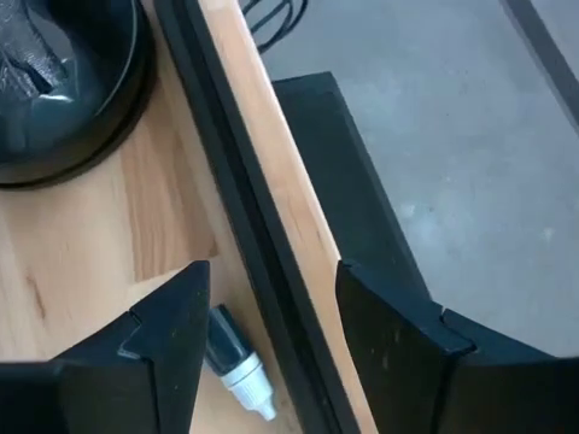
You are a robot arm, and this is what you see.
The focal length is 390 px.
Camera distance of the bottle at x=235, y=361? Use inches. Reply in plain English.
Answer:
From where the picture was taken, the bottle at x=235, y=361 is about 6.2 inches away.
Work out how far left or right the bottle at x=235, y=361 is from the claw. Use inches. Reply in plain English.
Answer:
The lateral shift required before the jaws line up with the bottle at x=235, y=361 is 0.6 inches left.
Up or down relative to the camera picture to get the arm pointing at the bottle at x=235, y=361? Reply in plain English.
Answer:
Seen from the hand camera, aiming at the bottle at x=235, y=361 calls for a shift down.
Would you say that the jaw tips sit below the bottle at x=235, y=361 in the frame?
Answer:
No.
